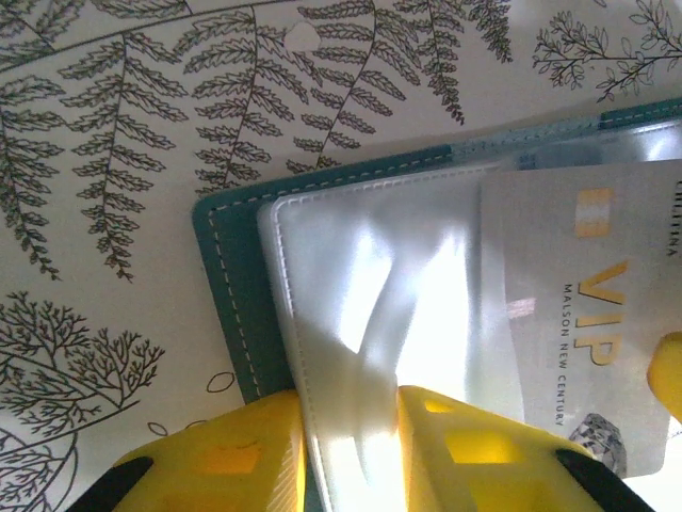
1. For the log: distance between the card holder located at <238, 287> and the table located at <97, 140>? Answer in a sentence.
It comes to 4 centimetres.
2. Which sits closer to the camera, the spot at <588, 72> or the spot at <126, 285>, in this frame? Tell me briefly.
The spot at <126, 285>.
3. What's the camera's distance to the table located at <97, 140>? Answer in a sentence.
The depth is 8 centimetres.
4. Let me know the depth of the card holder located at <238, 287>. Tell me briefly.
Roughly 9 centimetres.
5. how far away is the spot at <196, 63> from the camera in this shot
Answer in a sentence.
Its depth is about 8 centimetres.
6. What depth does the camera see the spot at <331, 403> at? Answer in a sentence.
The depth is 9 centimetres.
